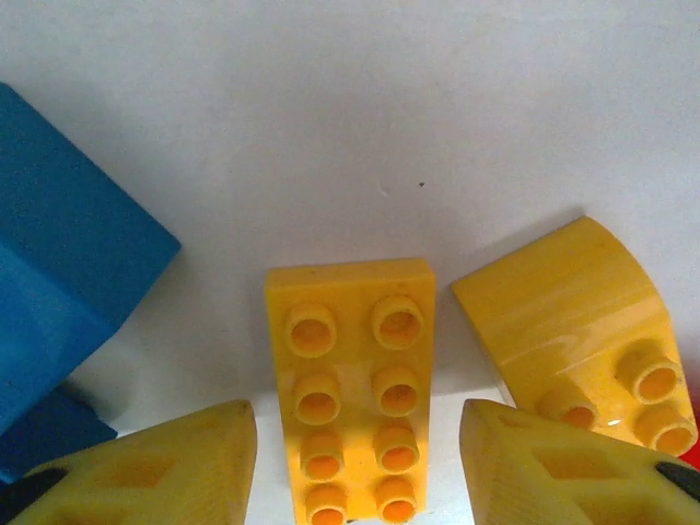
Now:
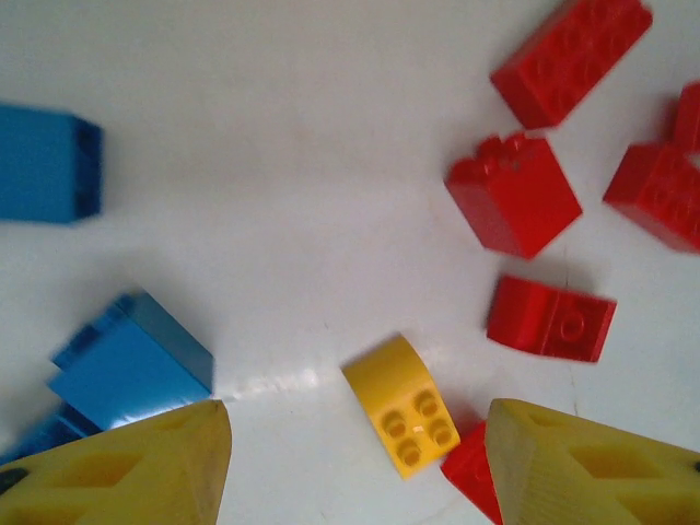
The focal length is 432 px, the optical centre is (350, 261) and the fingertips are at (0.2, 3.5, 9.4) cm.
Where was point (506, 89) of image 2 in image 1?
out of view
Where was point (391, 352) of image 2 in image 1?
[561, 256]
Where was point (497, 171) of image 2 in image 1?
out of view
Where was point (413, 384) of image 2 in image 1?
[617, 327]
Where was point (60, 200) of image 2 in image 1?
out of view
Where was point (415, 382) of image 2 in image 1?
[620, 323]
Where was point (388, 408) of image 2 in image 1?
[553, 377]
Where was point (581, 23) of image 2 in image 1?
out of view
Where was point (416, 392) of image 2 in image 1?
[622, 344]
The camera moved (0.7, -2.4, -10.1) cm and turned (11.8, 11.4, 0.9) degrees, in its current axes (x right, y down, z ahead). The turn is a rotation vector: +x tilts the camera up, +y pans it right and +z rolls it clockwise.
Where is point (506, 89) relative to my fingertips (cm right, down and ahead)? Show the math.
Match in image 1: out of view, so can't triangulate
Depth ≈ 18.1 cm
Right of the camera = (x - centre x) * depth / focal length = (506 - 350) * 18.1 / 432 = 6.5 cm
Down from the camera = (y - centre y) * depth / focal length = (89 - 261) * 18.1 / 432 = -7.2 cm
From the fingertips = (right, down, depth) - fingertips = (6.5, -7.2, 18.1) - (0.2, 3.5, 9.4) = (6.3, -10.7, 8.7) cm
Between the fingers? no
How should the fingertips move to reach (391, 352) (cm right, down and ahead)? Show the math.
Match in image 1: (561, 256)
Lens distortion: small
With the camera's turn undone = (561, 256) rotated by (-11.8, -11.4, -0.9) degrees = (466, 341)
Shift in x = 466 - 391 = 75 px
Pixels from centre = 466 - 350 = 116 px
Depth = (focal length * move right - pixels from centre * move ahead) / shift = (432 * 0.7 - 116 * (-10.1)) / 75 = (302.4 - (-1171.6)) / 75 = 1474 / 75 = 19.7 cm
Right of the camera = (x - centre x) * depth / focal length = (391 - 350) * 19.7 / 432 = 1.9 cm
Down from the camera = (y - centre y) * depth / focal length = (352 - 261) * 19.7 / 432 = 4.1 cm
From the fingertips = (right, down, depth) - fingertips = (1.9, 4.1, 19.7) - (0.2, 3.5, 9.4) = (1.7, 0.6, 10.3) cm
Between the fingers? no
